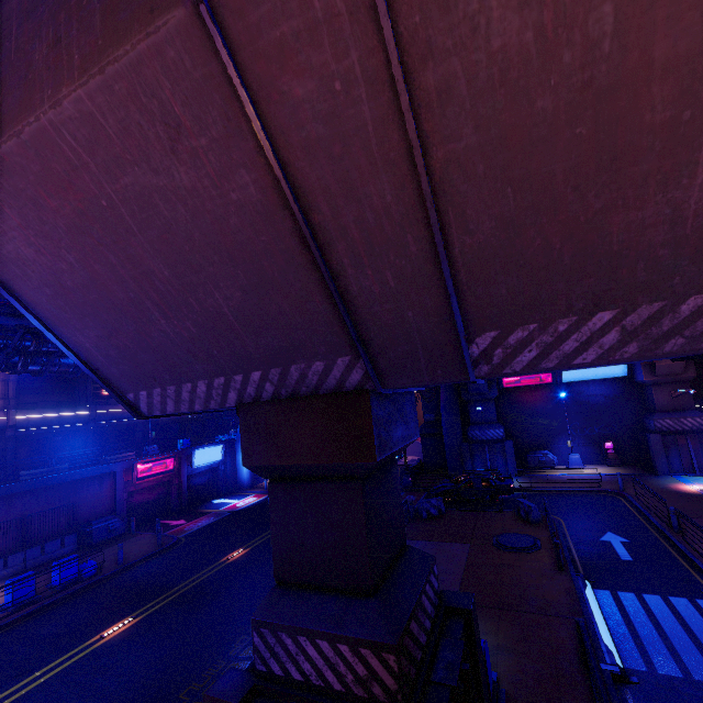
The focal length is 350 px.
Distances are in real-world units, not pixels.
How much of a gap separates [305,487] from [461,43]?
6418mm

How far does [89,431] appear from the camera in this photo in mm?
28797

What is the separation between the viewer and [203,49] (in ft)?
10.7

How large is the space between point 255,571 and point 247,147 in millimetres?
18231

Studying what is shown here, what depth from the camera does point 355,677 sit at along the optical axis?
17.7ft

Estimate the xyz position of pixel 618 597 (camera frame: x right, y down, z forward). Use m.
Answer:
(9.04, 8.29, 11.88)

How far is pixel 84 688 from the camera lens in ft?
33.7

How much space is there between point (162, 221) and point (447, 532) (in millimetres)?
19176

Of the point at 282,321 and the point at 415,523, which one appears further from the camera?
the point at 415,523

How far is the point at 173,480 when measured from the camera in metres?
28.9

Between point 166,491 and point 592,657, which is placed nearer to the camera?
point 592,657

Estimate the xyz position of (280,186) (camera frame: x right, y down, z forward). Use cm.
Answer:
(-79, -184, 391)

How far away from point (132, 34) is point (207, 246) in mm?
2093

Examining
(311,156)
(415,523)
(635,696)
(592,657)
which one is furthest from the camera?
(415,523)

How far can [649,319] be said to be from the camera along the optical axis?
3.97 meters

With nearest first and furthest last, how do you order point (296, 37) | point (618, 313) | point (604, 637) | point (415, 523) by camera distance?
point (296, 37)
point (618, 313)
point (604, 637)
point (415, 523)

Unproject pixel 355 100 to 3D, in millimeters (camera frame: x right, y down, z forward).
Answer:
(36, -2323, 3254)

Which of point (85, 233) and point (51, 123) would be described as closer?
point (51, 123)

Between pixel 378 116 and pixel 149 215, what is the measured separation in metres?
3.13

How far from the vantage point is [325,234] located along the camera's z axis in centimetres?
416

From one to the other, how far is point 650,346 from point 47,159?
765 cm

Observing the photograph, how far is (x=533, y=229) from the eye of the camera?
11.9ft

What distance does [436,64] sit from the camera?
297 centimetres
